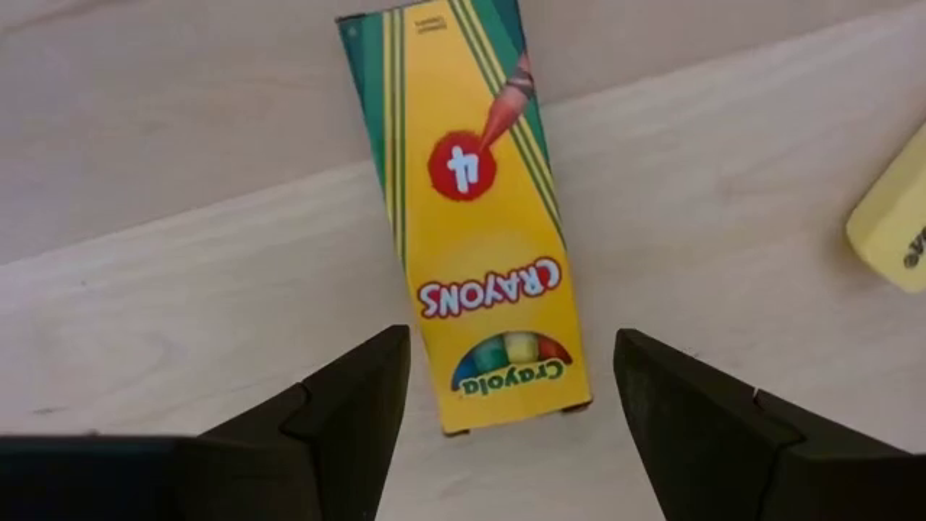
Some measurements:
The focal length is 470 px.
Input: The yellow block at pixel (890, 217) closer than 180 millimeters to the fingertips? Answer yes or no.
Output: yes
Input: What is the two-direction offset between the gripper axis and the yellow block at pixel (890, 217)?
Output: right 95 millimeters / up 27 millimeters
